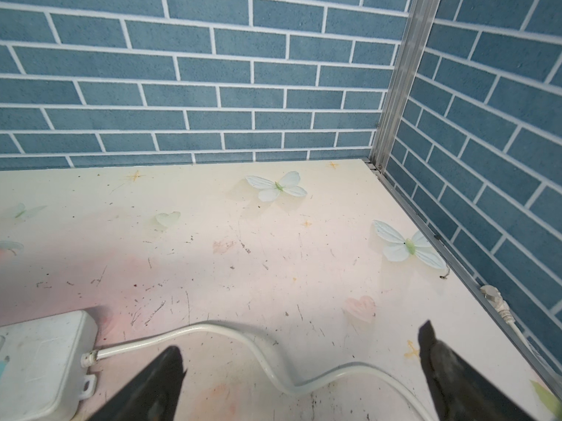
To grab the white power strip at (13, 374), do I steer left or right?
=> My answer: left.
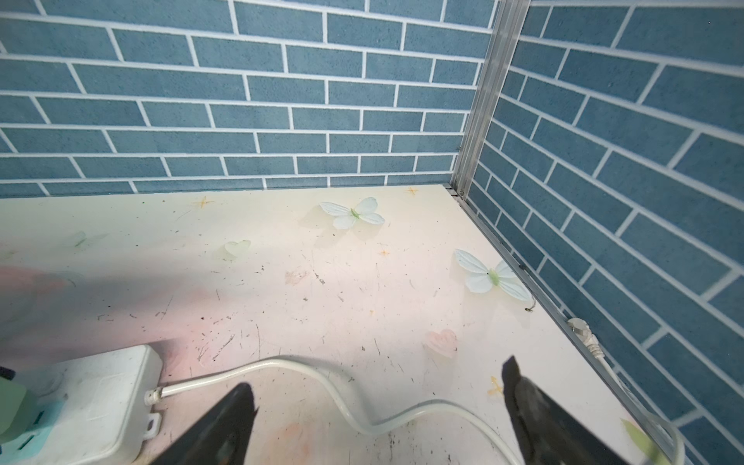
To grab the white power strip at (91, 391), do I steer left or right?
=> My answer: left.
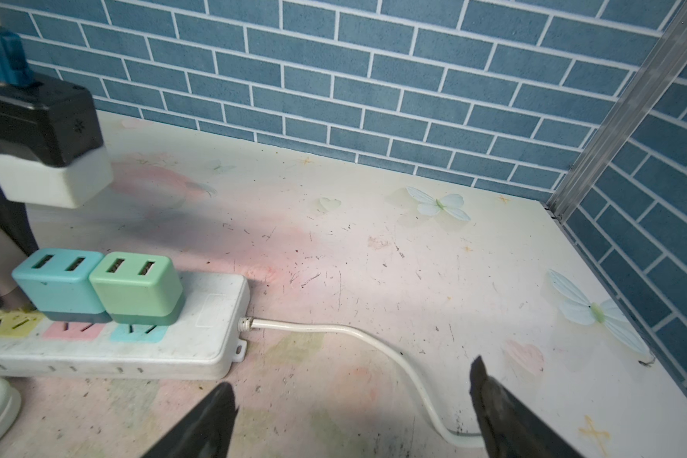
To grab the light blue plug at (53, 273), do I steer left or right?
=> My answer: left.
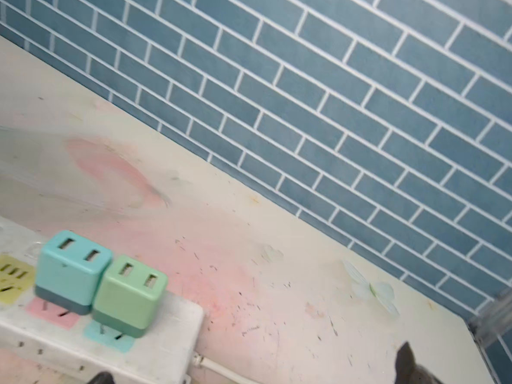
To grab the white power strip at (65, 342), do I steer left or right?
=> My answer: left.
